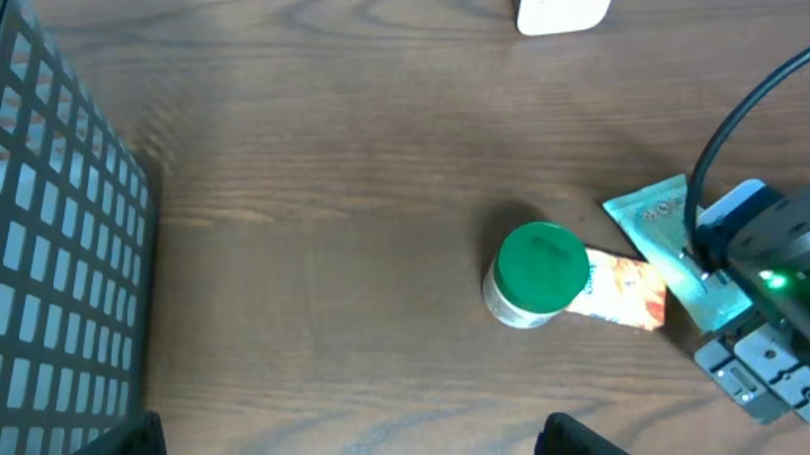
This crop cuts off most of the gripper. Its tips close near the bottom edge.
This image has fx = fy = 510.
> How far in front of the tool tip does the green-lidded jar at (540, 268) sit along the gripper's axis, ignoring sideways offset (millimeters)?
258 mm.
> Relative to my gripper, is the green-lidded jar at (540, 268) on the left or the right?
Should be right.
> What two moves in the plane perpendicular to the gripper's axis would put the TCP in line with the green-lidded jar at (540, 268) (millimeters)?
Move the gripper 140 mm to the right and 95 mm down.
